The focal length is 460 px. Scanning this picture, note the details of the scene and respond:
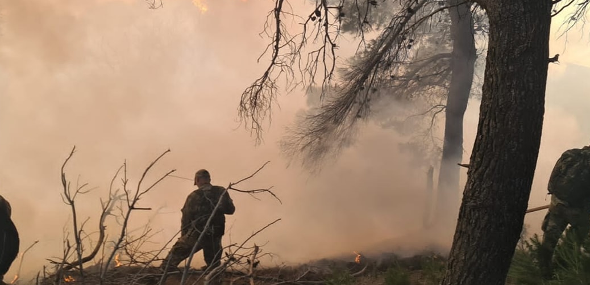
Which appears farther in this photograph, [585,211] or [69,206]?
[69,206]

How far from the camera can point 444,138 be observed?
10.7 meters

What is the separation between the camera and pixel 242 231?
990cm

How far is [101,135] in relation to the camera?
32.5 ft

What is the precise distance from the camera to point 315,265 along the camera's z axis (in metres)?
7.93

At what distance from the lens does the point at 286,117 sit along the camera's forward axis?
38.1 feet

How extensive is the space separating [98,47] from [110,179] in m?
2.95

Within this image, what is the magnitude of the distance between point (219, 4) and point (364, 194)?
19.6ft

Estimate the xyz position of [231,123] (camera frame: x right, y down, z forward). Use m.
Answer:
(-1.56, -0.47, 11.29)

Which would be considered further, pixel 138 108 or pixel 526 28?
pixel 138 108

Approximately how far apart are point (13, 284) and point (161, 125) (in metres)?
6.44

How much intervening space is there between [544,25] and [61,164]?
912 centimetres

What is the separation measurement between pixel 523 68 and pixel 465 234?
3.57 ft

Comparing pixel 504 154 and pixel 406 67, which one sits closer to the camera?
pixel 504 154

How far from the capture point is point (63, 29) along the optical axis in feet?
32.0

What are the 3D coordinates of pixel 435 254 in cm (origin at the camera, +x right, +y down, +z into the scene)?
(230, 184, 762)

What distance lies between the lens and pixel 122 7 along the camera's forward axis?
10.5 m

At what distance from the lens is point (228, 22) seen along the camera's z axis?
456 inches

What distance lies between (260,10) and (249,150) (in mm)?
3749

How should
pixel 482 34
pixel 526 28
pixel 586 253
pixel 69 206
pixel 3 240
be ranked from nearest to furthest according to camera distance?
1. pixel 526 28
2. pixel 3 240
3. pixel 586 253
4. pixel 69 206
5. pixel 482 34

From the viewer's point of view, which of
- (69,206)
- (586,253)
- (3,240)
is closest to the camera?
(3,240)

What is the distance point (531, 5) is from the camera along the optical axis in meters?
2.83

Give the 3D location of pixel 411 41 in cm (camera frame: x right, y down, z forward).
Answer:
(107, -93, 422)
